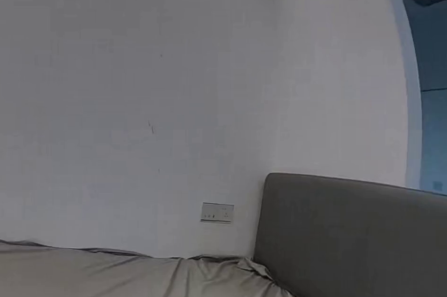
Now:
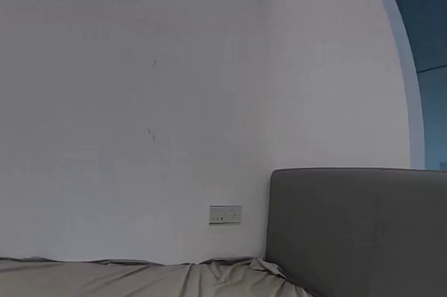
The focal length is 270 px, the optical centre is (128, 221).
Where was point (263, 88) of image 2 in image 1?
[266, 90]
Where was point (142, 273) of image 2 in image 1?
[132, 264]
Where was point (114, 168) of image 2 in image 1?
[111, 157]
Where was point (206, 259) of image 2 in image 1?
[195, 255]
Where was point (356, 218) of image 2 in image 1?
[347, 229]
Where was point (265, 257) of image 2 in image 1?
[253, 258]
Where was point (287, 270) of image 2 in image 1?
[274, 272]
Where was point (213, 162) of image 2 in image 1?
[210, 159]
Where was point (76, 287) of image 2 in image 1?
[65, 274]
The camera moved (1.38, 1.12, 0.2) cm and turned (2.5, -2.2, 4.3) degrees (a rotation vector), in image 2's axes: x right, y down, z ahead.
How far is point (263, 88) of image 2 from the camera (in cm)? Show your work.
Same point in image 1: (266, 90)
Lens distortion: too large to triangulate
Estimated depth: about 122.4 cm
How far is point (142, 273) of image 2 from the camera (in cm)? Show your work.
Same point in image 1: (132, 264)
Lens distortion: small
With the camera's turn undone = (132, 264) rotated by (-2.5, 2.2, -4.3) degrees = (146, 275)
Disparity in x = 146 - 142 = 4 px, too small to triangulate
Estimated depth: about 121.9 cm
